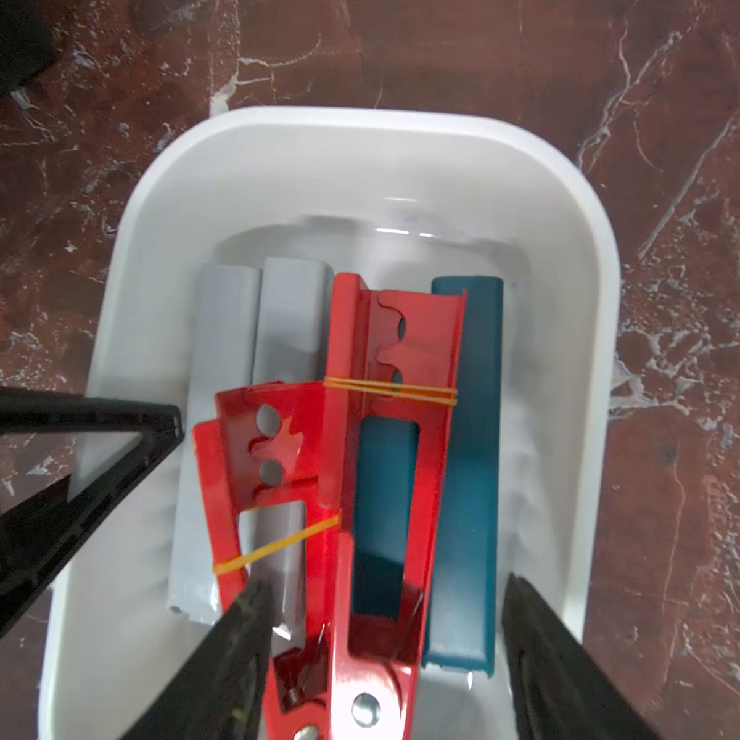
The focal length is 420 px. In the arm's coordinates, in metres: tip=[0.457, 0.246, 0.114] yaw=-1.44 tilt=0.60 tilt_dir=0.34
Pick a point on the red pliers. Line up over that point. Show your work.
Red pliers: pixel (393, 346)
Spot straight below the gripper: (407, 542)
Offset right in the image ~ -0.005 m
Offset up in the image ~ 0.062 m
Image right, in the arm's axes = (cos(yaw), sin(yaw)) = (cos(-1.44), sin(-1.44)) = (0.130, -0.991)
Image up, in the arm's axes = (-sin(yaw), cos(yaw)) = (0.991, 0.130)
Move = offset right * image right + offset up * image up = -0.005 * (0.130, -0.991) + 0.062 * (0.991, 0.130) = (0.061, 0.013) m
New position = tip + move = (0.457, 0.246) + (0.061, 0.013) = (0.518, 0.259) m
Length of the move = sqrt(0.061**2 + 0.013**2) = 0.062 m
Already lined up (within 0.02 m)? 0.062 >= 0.02, so no
